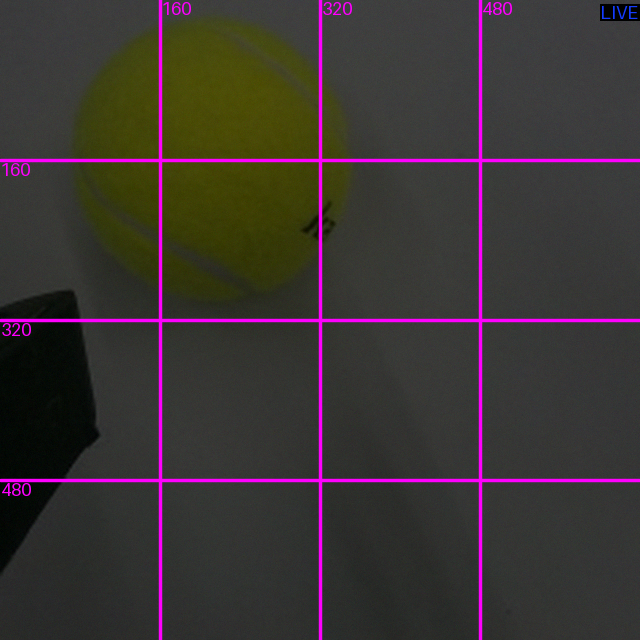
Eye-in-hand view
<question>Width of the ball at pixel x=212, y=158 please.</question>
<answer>0.061 metres</answer>
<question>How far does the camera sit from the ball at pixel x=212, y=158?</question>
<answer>0.114 metres</answer>
